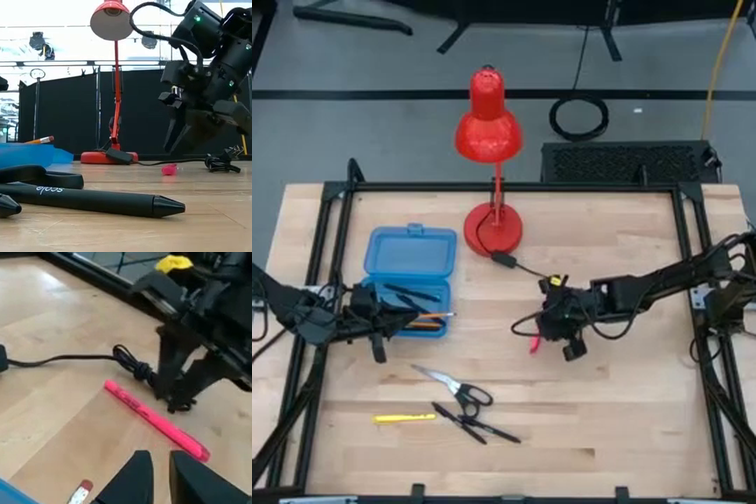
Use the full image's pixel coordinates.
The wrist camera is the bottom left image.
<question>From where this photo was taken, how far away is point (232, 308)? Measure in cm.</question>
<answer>I'd say 35 cm.</answer>
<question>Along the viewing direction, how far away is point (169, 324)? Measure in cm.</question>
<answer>About 37 cm from the camera.</answer>
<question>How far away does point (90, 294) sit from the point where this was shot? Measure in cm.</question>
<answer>I'd estimate 69 cm.</answer>
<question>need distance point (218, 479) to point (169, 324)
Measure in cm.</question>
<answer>Around 30 cm.</answer>
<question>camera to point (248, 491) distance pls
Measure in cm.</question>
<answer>37 cm or so.</answer>
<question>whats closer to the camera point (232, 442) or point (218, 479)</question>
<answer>That would be point (218, 479).</answer>
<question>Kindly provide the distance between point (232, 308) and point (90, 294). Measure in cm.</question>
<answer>Estimated: 39 cm.</answer>
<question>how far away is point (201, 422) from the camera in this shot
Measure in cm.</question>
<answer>The camera is 45 cm from point (201, 422).</answer>
